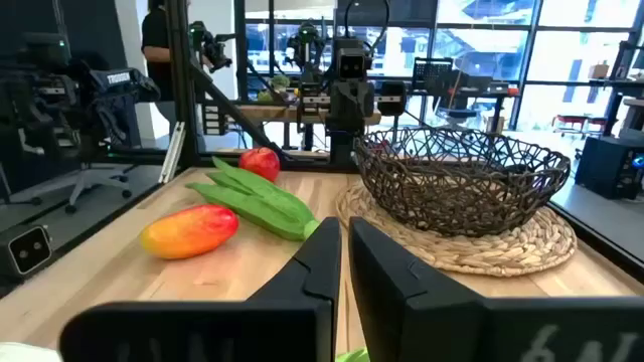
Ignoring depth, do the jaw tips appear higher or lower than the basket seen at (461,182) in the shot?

lower

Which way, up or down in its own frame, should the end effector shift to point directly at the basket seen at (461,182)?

down

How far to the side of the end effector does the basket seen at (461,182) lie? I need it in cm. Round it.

right 16 centimetres

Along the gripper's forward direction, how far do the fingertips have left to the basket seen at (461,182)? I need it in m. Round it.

0.29 metres

